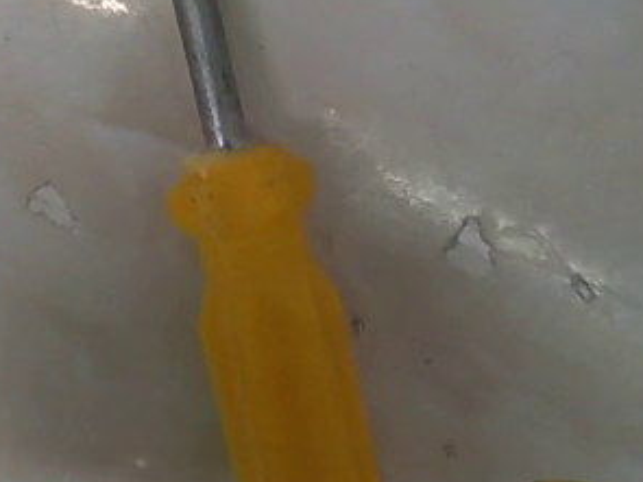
Query: How far are the spot at pixel (51, 225) and the spot at pixel (500, 437) from each other? Give it in cm. Use a full sentence.
Result: The distance of the spot at pixel (51, 225) from the spot at pixel (500, 437) is about 6.8 cm.
Query: Not the pixel distance, the real one: how far is the spot at pixel (498, 153) from the spot at pixel (480, 16)? Give it in cm. Use a full sentence.
Result: The estimated distance from the spot at pixel (480, 16) to the spot at pixel (498, 153) is 1.8 cm.
Query: How much distance separates the camera from the spot at pixel (498, 153)? Give it in cm. Use a full sentence.
Result: The range from the camera to the spot at pixel (498, 153) is 11.5 cm.
Query: Could you estimate how far the spot at pixel (480, 16) is from the camera? Give it in cm. Use a full sentence.
Result: From the viewpoint of this photo, the spot at pixel (480, 16) is 11.1 cm away.
Query: From this vantage point, how far off is the spot at pixel (125, 452)? Give it in cm. Use a full sentence.
Result: From where the picture was taken, the spot at pixel (125, 452) is about 11.7 cm away.
Query: What's the distance from my viewpoint to the spot at pixel (384, 214)? Give it in cm. Use a full sentence.
Result: The camera's distance to the spot at pixel (384, 214) comes out to 11.5 cm.
Query: So how far away from us is the spot at pixel (51, 225) in this picture? Give it in cm. Use a full sentence.
Result: From the viewpoint of this photo, the spot at pixel (51, 225) is 10.9 cm away.
Query: need distance the spot at pixel (125, 452) to the spot at pixel (18, 408)
Give it in cm. Use a full sentence.
Result: Measured in 3D, the distance from the spot at pixel (125, 452) to the spot at pixel (18, 408) is 1.6 cm.
